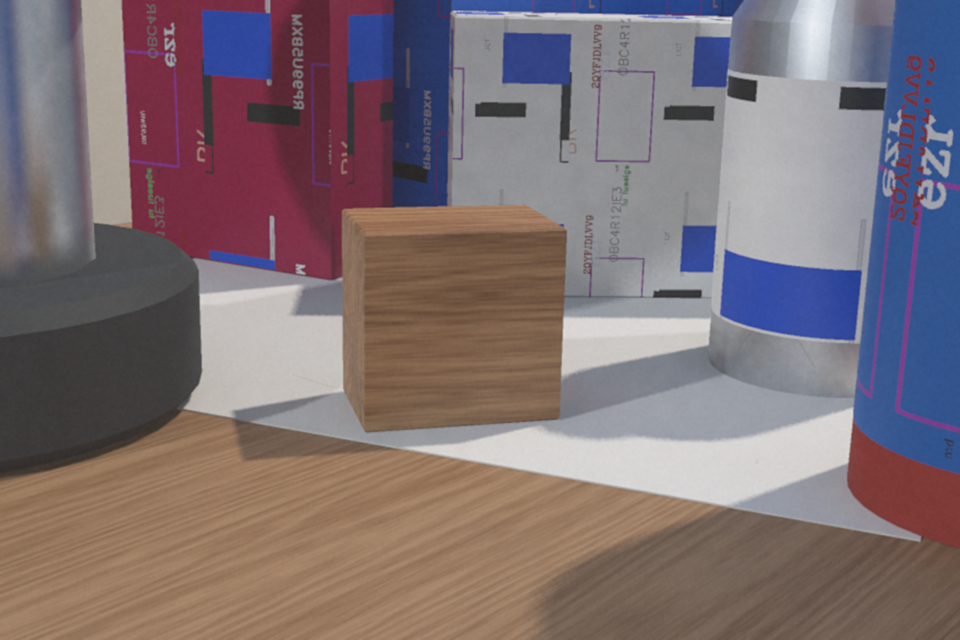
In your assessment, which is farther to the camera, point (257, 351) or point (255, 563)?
point (257, 351)

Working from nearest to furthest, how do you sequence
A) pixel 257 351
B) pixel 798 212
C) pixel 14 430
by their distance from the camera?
pixel 14 430, pixel 798 212, pixel 257 351

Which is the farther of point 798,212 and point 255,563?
point 798,212

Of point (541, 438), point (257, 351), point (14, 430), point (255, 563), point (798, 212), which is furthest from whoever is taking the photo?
point (257, 351)

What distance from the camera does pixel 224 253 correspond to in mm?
477

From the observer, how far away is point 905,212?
0.252 m

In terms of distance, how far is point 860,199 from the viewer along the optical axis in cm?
32.8

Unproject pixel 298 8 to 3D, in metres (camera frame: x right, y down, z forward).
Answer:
(-0.061, -0.105, 0.437)

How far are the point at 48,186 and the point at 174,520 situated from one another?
0.089 meters

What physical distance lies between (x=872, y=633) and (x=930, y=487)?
0.046 m

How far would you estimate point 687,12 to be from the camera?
0.559 m

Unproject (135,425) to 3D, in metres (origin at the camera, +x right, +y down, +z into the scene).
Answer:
(-0.079, 0.024, 0.297)

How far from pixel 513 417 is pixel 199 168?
0.683ft

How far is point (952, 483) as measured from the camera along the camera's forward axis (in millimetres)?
251

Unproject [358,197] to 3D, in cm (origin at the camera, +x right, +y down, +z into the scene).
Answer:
(-4.3, -4.3, 46.2)

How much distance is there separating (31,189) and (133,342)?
0.136 ft

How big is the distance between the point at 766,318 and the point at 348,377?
0.364 ft

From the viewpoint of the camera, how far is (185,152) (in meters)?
0.476

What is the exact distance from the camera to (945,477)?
25.2cm

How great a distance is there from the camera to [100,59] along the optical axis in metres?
3.584

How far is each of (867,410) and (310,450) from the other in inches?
4.83

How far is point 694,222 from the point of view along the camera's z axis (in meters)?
0.435

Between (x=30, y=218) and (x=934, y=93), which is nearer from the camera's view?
(x=934, y=93)
